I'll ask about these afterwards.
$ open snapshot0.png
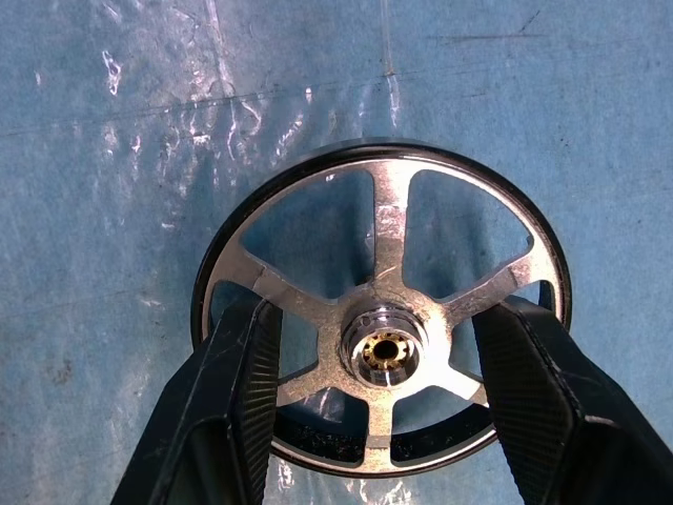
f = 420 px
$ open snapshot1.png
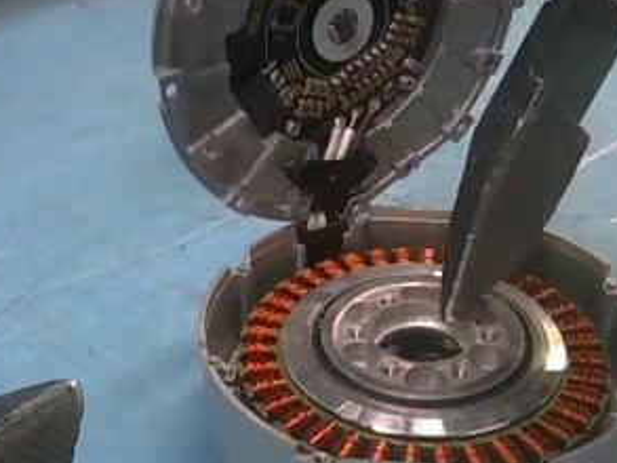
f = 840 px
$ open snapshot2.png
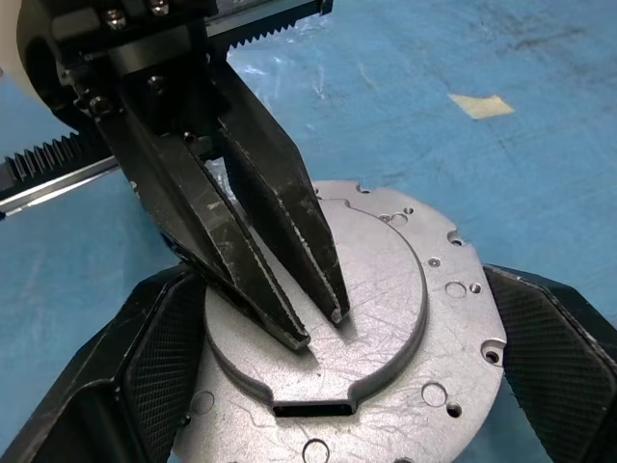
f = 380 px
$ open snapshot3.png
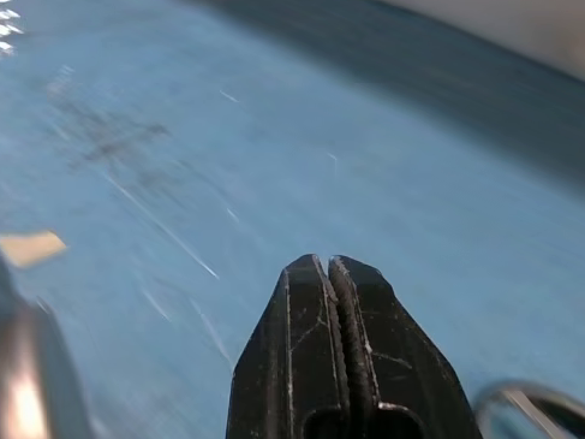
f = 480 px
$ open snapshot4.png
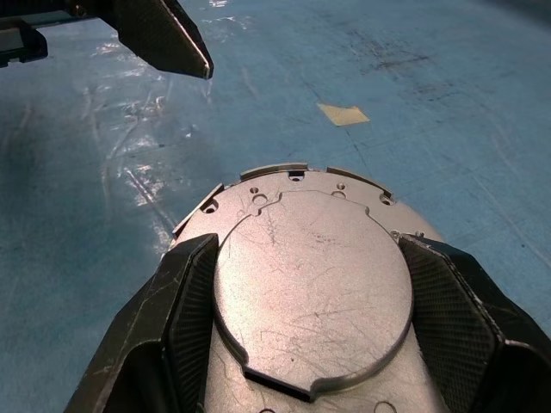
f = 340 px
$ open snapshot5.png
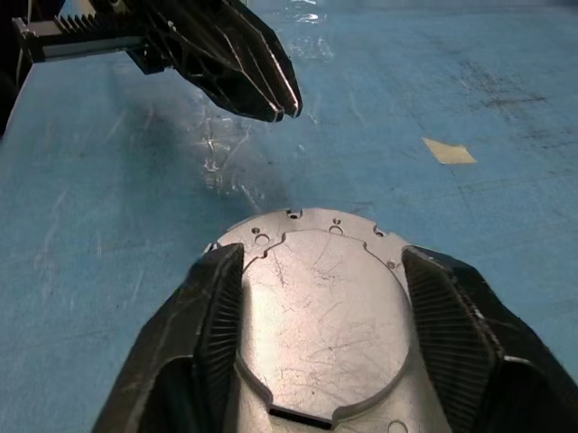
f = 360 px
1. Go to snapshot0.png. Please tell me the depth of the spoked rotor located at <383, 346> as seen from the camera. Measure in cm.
9.3 cm
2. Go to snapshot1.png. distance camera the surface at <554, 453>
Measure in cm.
14.6 cm
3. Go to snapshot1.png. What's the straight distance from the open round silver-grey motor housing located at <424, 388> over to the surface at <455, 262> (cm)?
2.8 cm
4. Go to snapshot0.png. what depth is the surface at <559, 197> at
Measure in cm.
12.4 cm
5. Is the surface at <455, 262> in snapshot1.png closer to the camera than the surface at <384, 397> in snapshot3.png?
no
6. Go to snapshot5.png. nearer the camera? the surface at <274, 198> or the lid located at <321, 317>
the lid located at <321, 317>
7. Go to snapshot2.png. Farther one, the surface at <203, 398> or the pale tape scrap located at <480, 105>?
the pale tape scrap located at <480, 105>
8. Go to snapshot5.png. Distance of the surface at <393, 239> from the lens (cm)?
12.5 cm
